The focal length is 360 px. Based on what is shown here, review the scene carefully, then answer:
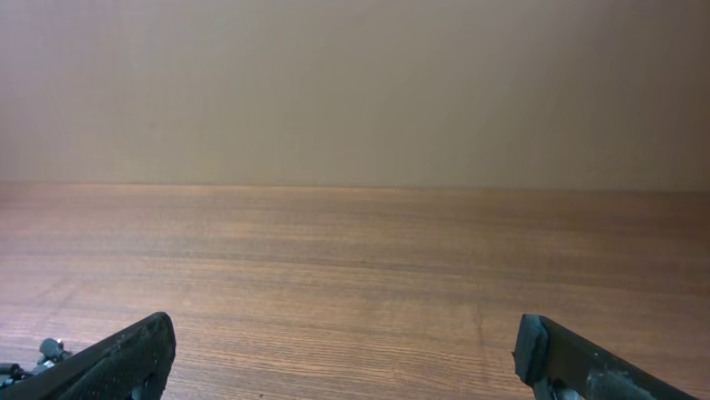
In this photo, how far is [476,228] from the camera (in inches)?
19.42

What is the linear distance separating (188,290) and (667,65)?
27.19 inches

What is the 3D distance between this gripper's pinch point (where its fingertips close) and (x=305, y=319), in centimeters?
27.8

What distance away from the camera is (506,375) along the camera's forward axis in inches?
11.37

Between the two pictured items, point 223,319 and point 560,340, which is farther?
point 223,319

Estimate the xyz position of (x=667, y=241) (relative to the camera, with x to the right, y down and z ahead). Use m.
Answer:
(0.392, 0.052, 0.441)

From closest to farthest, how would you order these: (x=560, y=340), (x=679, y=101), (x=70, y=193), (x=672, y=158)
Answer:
(x=560, y=340)
(x=679, y=101)
(x=672, y=158)
(x=70, y=193)

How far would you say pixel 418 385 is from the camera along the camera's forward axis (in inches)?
11.25

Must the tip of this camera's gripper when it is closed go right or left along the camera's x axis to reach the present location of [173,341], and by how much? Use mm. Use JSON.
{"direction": "left", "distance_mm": 48}

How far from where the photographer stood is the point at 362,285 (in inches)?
15.69

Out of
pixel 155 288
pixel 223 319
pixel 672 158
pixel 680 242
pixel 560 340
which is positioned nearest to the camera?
pixel 560 340

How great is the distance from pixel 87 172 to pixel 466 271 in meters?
0.735

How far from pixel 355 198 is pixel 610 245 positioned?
1.165 feet

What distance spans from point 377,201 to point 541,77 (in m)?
0.305

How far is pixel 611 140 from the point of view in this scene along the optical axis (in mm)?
548

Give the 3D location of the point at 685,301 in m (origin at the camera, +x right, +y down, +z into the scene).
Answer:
(0.328, 0.100, 0.350)

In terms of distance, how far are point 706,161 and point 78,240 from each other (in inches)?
37.05

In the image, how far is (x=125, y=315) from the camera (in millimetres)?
372

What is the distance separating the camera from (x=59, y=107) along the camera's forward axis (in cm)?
65.4

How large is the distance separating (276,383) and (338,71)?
1.451 feet

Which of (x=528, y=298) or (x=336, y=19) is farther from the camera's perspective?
(x=336, y=19)

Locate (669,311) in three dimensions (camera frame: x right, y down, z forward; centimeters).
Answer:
(30.3, 10.7, 34.0)

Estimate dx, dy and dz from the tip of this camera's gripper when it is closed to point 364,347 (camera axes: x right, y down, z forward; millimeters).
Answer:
(12, 98, 228)

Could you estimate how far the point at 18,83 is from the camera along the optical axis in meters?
0.644

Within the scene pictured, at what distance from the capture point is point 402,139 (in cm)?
59.5

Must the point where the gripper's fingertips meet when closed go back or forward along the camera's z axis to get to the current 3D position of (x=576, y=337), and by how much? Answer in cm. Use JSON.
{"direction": "back", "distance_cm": 1.8}
